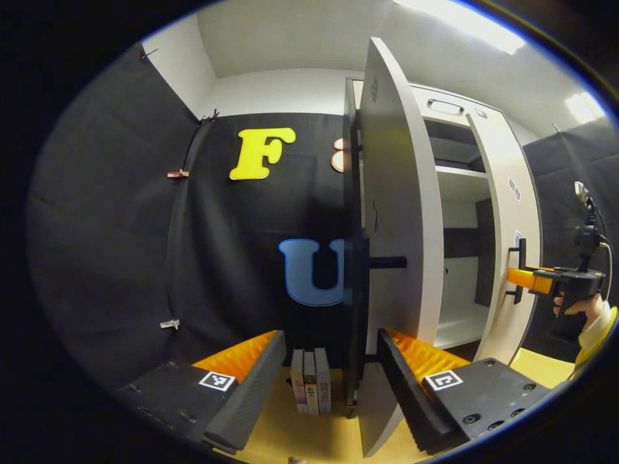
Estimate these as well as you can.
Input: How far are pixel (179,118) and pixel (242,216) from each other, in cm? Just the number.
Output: 64.7
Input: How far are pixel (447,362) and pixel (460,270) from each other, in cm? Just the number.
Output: 69.6
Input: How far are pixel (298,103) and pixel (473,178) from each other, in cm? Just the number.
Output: 106.5
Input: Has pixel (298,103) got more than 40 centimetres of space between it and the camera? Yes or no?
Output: yes
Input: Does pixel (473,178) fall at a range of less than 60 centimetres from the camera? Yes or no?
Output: yes
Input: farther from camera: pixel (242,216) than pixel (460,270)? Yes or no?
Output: yes
